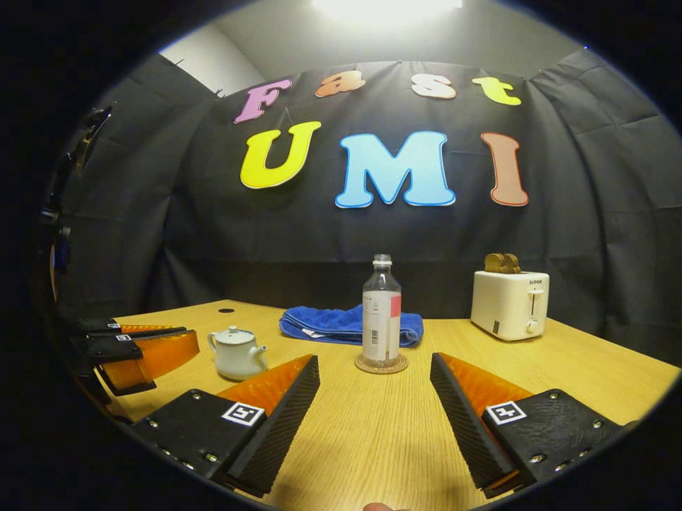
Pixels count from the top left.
range offset the coaster located at x=381, y=365 behind the spot at x=344, y=430 ... 14.3 centimetres
depth reading for the spot at x=225, y=385 ... 23.9 centimetres
the spot at x=238, y=173 depth ... 76.7 centimetres
the spot at x=402, y=354 camera range ... 35.4 centimetres
Euclidean the coaster located at x=381, y=365–the spot at x=402, y=354 ... 6.5 centimetres
distance camera to the spot at x=329, y=192 ... 68.6 centimetres
